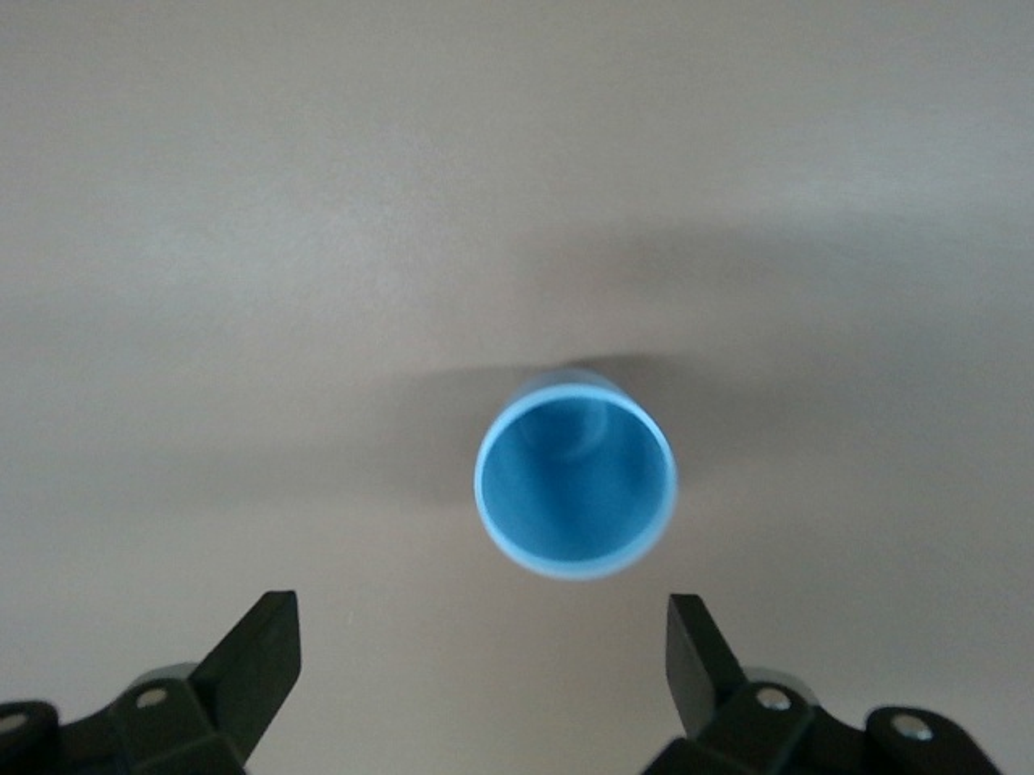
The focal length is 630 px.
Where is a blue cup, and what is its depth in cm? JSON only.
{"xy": [575, 480], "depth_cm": 32.3}
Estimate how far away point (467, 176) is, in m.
0.31
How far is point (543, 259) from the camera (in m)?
0.32
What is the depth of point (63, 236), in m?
0.32
